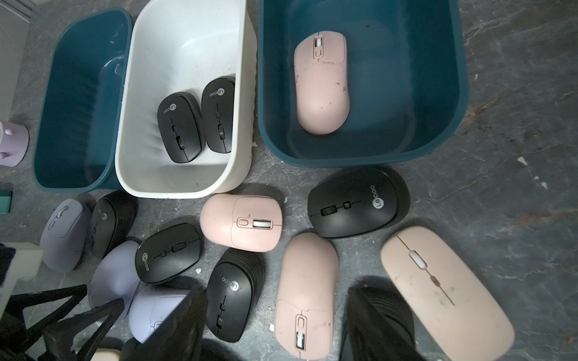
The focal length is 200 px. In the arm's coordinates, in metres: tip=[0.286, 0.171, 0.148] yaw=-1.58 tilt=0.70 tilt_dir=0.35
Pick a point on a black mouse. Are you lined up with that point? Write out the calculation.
Black mouse: at (237, 275)
Spot straight below the gripper: (312, 257)
Error right in the picture ≈ -0.079 m
Error up in the picture ≈ -0.021 m
Picture right, in the arm's axes = (cos(yaw), sin(yaw)) = (cos(-1.58), sin(-1.58)) = (-0.009, -1.000)
Picture up, in the arm's axes = (-sin(yaw), cos(yaw)) = (1.000, -0.009)
Move = error right · picture right + error up · picture up = -0.079 · (-0.009, -1.000) + (-0.021) · (1.000, -0.009) = (-0.020, 0.079) m
New position = tip + move = (0.286, 0.171) + (-0.020, 0.079) = (0.266, 0.250) m
Distance to move = √((-0.020)² + 0.079²) = 0.081 m
Lined up (within 0.02 m)? 0.081 ≥ 0.02, so no
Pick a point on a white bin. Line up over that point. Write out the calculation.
White bin: at (193, 43)
Spot straight below the gripper: (312, 257)
Error right in the picture ≈ -0.172 m
Error up in the picture ≈ 0.279 m
Picture right, in the arm's axes = (cos(yaw), sin(yaw)) = (cos(-1.58), sin(-1.58)) = (-0.009, -1.000)
Picture up, in the arm's axes = (-sin(yaw), cos(yaw)) = (1.000, -0.009)
Move = error right · picture right + error up · picture up = -0.172 · (-0.009, -1.000) + 0.279 · (1.000, -0.009) = (0.281, 0.169) m
New position = tip + move = (0.286, 0.171) + (0.281, 0.169) = (0.567, 0.340) m
Distance to move = √(0.281² + 0.169²) = 0.328 m
Lined up before moving (within 0.02 m)? 0.328 ≥ 0.02, so no
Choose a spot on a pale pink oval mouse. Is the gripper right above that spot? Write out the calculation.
Pale pink oval mouse: at (320, 59)
Spot straight below the gripper: (312, 257)
Error right in the picture ≈ 0.016 m
Error up in the picture ≈ 0.189 m
Picture right, in the arm's axes = (cos(yaw), sin(yaw)) = (cos(-1.58), sin(-1.58)) = (-0.009, -1.000)
Picture up, in the arm's axes = (-sin(yaw), cos(yaw)) = (1.000, -0.009)
Move = error right · picture right + error up · picture up = 0.016 · (-0.009, -1.000) + 0.189 · (1.000, -0.009) = (0.189, -0.018) m
New position = tip + move = (0.286, 0.171) + (0.189, -0.018) = (0.475, 0.153) m
Distance to move = √(0.189² + (-0.018)²) = 0.190 m
Lined up (within 0.02 m)? 0.190 ≥ 0.02, so no
